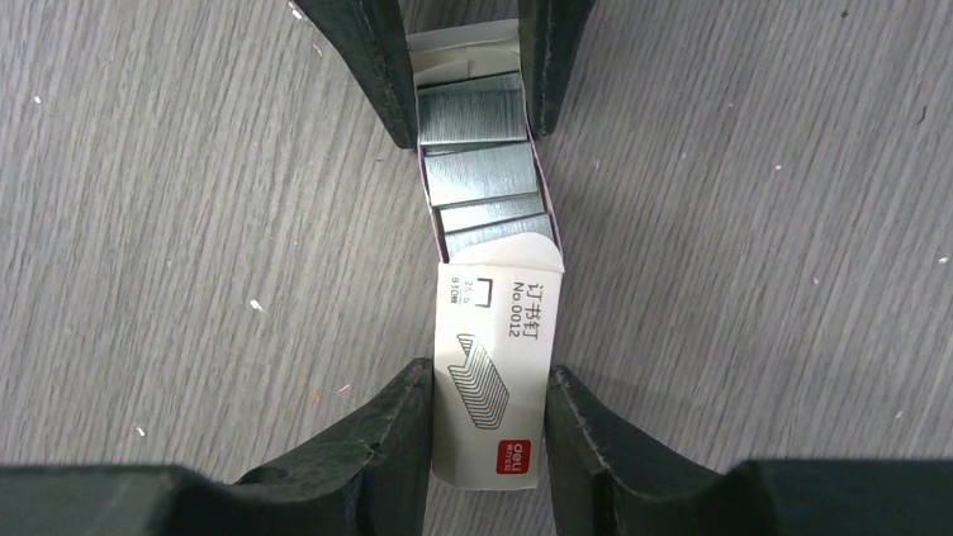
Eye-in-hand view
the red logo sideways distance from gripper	Right: 0.7 centimeters.
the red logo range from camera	13.3 centimeters.
